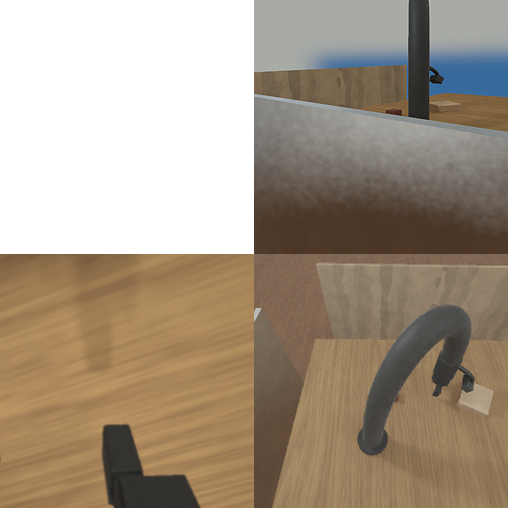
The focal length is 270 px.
Q: In three-dimensional space, how far apart are the spot at (195, 451) and the spot at (90, 326), in m?
A: About 0.086 m, straight-line.
Q: Taking the spot at (136, 340) as the reference, how far behind it is the spot at (245, 428) in depth, in m?
A: Depth difference is 0.031 m.
Q: how far away is the spot at (85, 373) from the camera in this shot
I need it in m.
A: Roughly 0.117 m.
Q: I'd like to know which is nearer the camera: the spot at (195, 451) or the spot at (156, 307).
A: The spot at (156, 307) is closer.
Q: Please tell me whether the spot at (153, 448) or the spot at (90, 326) is farther from the camera.
A: That's the spot at (153, 448).
